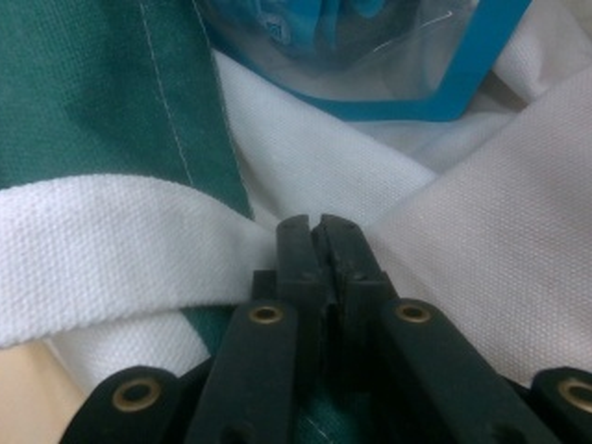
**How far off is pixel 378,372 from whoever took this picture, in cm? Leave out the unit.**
7.2

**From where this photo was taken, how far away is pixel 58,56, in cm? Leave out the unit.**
8.5

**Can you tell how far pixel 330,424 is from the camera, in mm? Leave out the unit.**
77

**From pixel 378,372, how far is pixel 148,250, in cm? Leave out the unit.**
4.9

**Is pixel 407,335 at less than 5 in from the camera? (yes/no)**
Yes.

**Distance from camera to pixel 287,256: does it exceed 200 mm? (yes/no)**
No.

